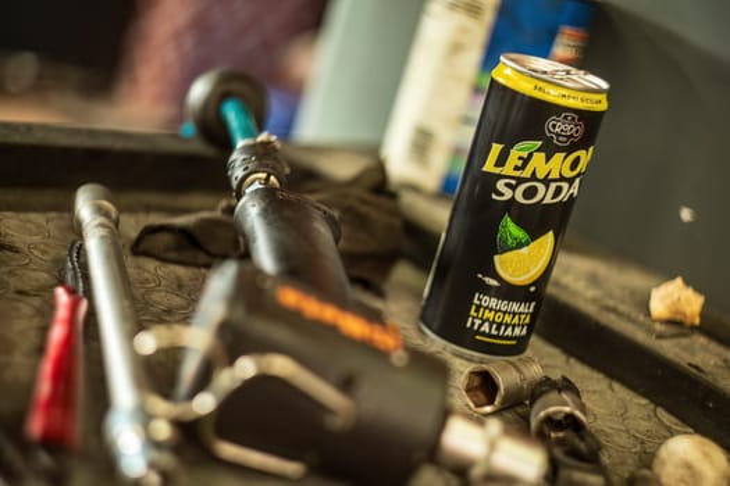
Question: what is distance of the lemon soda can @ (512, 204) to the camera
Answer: 32.2 inches

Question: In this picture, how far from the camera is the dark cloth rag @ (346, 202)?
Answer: 37.7 inches

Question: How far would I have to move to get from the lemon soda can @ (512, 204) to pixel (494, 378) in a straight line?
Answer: 3.5 inches

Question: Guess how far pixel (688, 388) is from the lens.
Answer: 33.7 inches

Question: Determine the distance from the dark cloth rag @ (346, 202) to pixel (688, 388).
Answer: 9.1 inches

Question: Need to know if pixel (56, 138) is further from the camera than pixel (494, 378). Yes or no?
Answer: yes

